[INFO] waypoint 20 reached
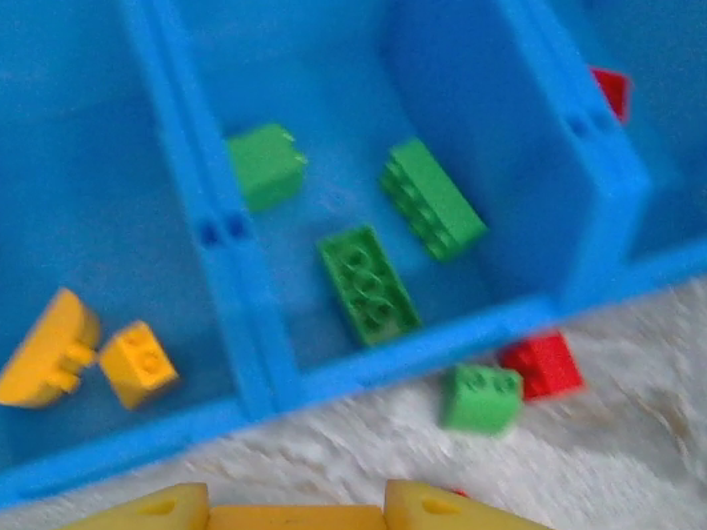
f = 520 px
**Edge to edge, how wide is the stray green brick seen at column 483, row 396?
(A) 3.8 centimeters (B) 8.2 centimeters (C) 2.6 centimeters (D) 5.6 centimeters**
(A) 3.8 centimeters

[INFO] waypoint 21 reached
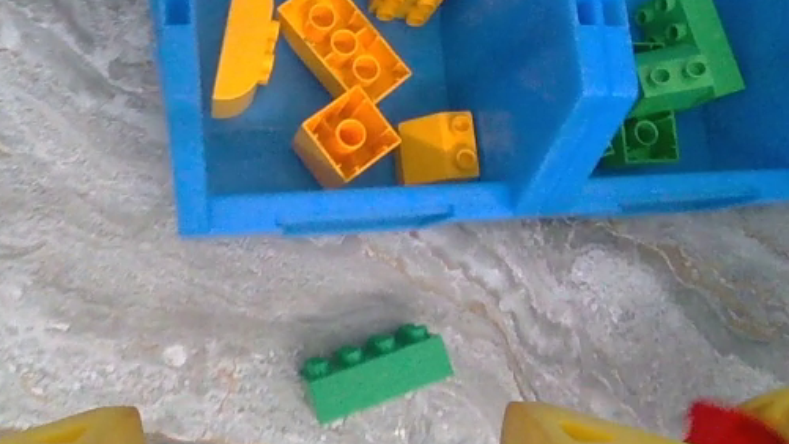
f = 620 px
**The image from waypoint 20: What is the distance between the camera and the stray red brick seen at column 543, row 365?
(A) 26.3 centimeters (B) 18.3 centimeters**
(A) 26.3 centimeters

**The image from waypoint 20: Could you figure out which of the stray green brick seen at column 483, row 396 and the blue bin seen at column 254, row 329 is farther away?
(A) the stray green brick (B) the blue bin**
(A) the stray green brick

